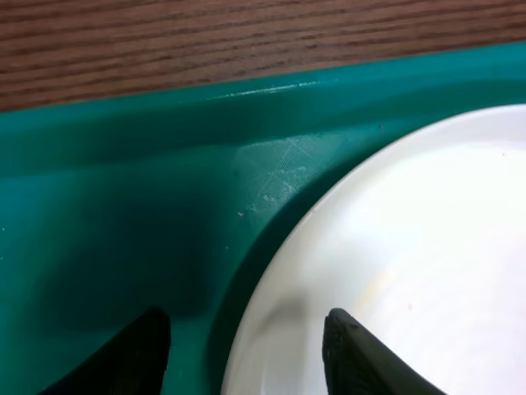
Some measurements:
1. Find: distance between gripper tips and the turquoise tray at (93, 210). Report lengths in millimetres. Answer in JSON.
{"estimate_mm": 61}
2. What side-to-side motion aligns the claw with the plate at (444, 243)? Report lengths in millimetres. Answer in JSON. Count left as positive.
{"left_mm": -66}
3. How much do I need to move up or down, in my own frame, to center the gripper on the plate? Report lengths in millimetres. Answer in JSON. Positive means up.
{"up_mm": 8}
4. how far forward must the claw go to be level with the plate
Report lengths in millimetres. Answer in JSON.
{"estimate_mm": 28}
